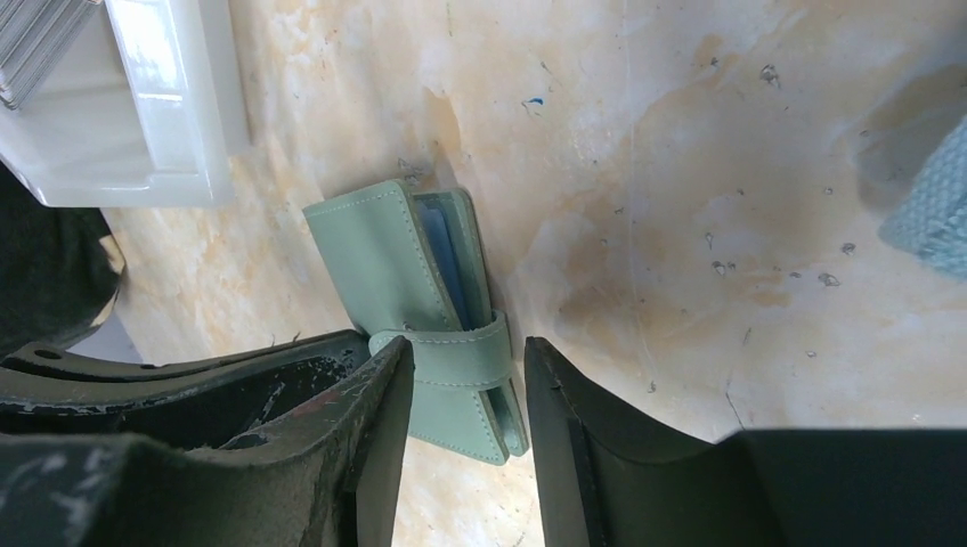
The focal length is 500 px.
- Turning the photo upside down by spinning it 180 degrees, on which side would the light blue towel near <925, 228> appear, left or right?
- Left.
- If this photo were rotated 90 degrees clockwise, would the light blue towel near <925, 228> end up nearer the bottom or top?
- Bottom.
